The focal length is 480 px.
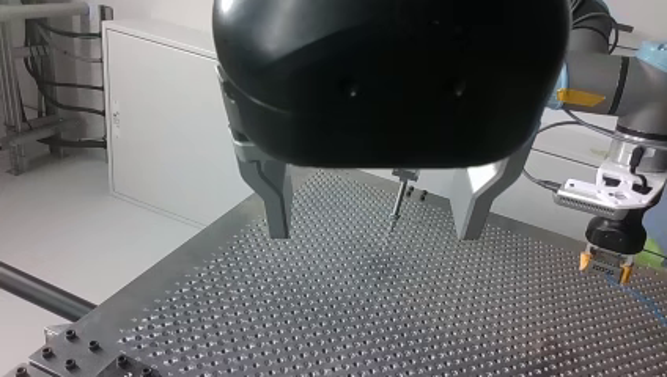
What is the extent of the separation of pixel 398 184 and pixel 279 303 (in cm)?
49.2

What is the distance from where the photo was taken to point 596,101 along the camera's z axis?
0.69 metres

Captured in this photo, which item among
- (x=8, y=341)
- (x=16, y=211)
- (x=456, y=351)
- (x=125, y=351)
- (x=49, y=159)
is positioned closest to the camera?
(x=125, y=351)

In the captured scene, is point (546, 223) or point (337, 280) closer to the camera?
point (337, 280)

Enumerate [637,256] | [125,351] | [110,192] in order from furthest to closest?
[110,192]
[637,256]
[125,351]

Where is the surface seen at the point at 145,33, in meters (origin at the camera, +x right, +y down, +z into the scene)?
(-0.685, -0.602, 1.701)

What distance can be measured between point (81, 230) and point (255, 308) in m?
1.56

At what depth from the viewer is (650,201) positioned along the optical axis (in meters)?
0.64

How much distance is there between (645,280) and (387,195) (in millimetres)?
497

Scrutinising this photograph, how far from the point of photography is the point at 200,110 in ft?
5.73

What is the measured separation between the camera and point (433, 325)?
649 mm

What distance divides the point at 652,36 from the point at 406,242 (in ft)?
3.73

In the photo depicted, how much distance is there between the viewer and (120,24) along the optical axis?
68.93 inches

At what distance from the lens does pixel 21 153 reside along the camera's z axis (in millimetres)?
2195

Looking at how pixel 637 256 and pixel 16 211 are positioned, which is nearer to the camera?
pixel 637 256

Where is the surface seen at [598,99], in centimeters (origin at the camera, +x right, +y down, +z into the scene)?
(37.1, -14.8, 68.6)

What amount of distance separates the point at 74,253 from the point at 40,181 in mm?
600

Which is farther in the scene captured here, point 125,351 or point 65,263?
point 65,263

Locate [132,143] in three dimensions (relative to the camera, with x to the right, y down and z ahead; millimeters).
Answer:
(-823, -239, 1917)

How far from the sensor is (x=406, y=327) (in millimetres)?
634

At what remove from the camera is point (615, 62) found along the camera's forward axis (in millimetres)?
685

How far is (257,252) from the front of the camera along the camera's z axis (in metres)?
0.72

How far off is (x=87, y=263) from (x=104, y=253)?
75mm
